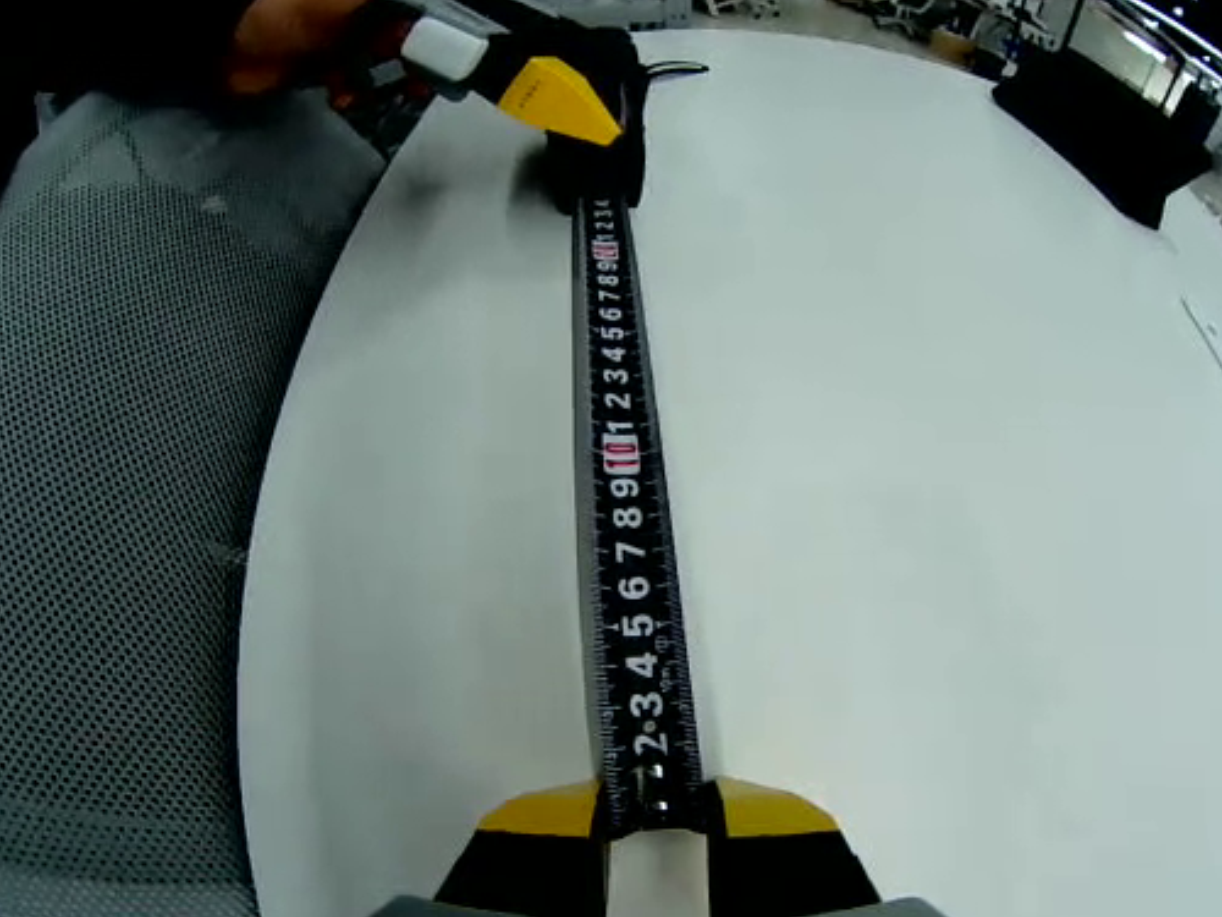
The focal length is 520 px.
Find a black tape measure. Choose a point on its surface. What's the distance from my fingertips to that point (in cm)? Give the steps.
Where the fingertips would meet: pixel (657, 775), depth ≈ 12.5 cm
Black tape measure: pixel (636, 646), depth ≈ 12.4 cm
Ahead = object depth − fingertip depth = 12.4 − 12.5 = -0.1 cm
Right of the fingertips ≈ -0.5 cm
Down from the fingertips ≈ -3.5 cm
Total distance = √(ahead² + right² + down²) = √((-0.1)² + (-0.5)² + (-3.5)²) = 3.5 cm
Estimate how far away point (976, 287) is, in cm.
18.8
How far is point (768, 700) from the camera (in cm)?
13.3
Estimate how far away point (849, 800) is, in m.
0.121
